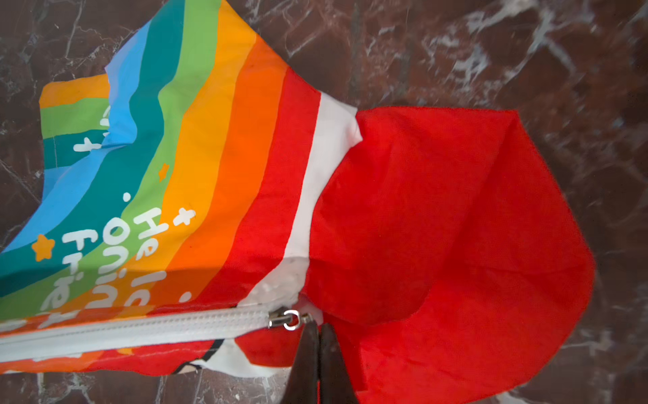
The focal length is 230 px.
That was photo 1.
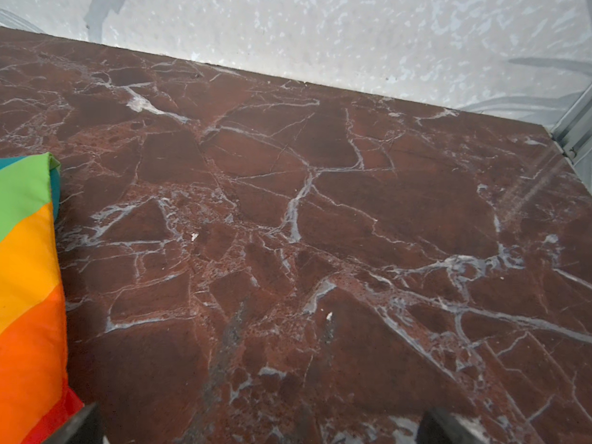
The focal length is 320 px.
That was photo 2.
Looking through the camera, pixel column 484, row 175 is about 0.327 m away.
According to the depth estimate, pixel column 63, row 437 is 0.070 m from the camera.
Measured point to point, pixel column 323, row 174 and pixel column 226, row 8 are 0.237 m apart.
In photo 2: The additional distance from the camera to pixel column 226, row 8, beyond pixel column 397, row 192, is 0.087 m.
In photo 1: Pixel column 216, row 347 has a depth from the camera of 0.133 m.
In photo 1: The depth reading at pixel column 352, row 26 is 0.218 m.
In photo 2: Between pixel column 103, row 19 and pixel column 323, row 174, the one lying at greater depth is pixel column 103, row 19.
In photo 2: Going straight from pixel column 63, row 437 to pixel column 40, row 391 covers 0.055 m.
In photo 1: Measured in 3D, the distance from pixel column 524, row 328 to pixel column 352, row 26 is 0.262 m.
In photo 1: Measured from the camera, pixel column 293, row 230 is 0.167 m away.
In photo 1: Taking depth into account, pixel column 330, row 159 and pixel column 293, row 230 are 0.057 m apart.
